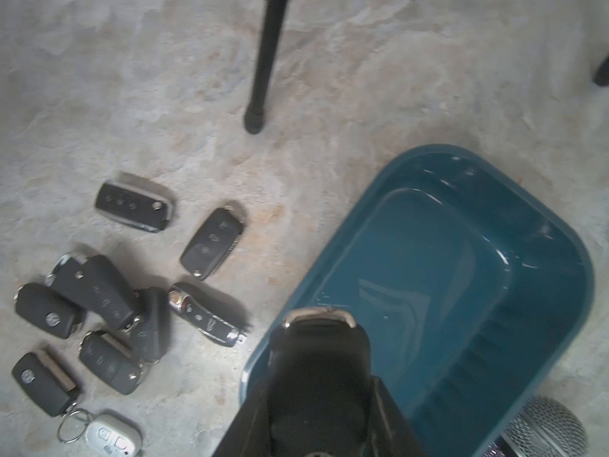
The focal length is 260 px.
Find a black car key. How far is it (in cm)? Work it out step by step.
Pixel: (214, 240)
Edge pixels: (190, 271), (233, 215)
Apparent size = √((233 − 190)² + (271 − 215)²) = 71 px
True size ≈ 6.6 cm
Distance from the camera = focal length × true size ÷ apparent size = 260 × 6.6 ÷ 71 = 24.2 cm
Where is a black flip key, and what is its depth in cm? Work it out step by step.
Pixel: (104, 355)
Edge pixels: (83, 339), (139, 382)
Apparent size = √((139 − 83)² + (382 − 339)²) = 71 px
True size ≈ 7.2 cm
Distance from the camera = focal length × true size ÷ apparent size = 260 × 7.2 ÷ 71 = 26.4 cm
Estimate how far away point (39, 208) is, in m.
0.28
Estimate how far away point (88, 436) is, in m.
0.26
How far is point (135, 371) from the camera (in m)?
0.26
